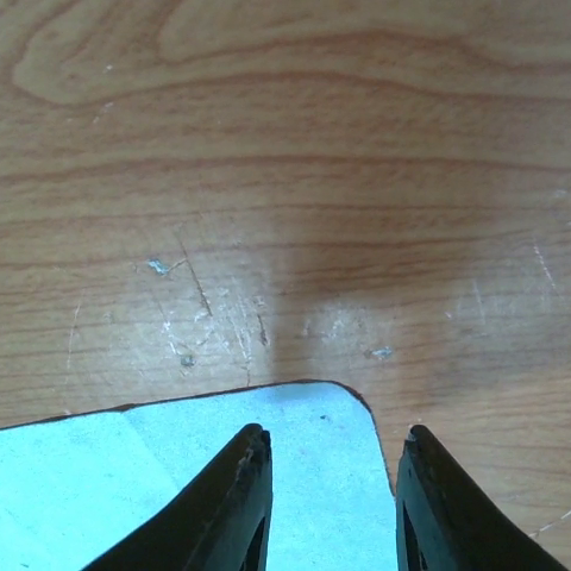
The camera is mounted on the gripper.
In the wrist view, how should the gripper be shifted to sit in line with the soft light-blue cloth @ 45,494, in cm?
8.1 left, 3.9 down
Project the fingertip-to-soft light-blue cloth @ 45,494 vector onto the approach axis: how long is it, in cm? Just the number.
1.6
